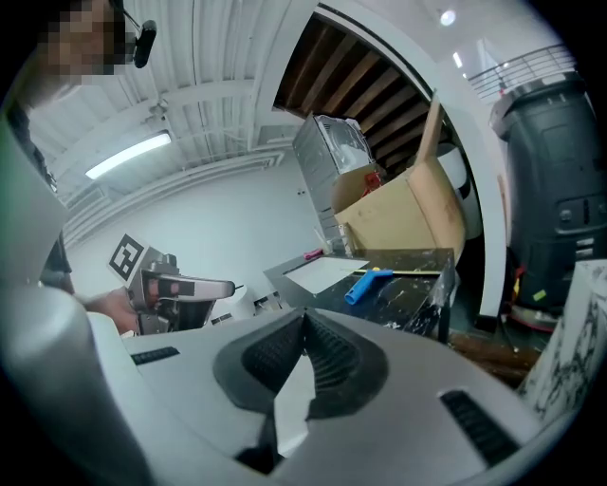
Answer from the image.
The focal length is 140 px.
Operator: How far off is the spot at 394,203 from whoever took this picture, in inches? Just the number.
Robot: 18.4
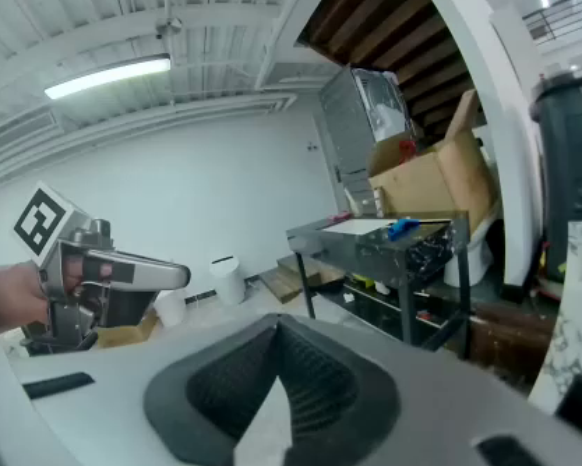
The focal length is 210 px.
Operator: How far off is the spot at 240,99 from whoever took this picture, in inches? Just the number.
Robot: 94.5
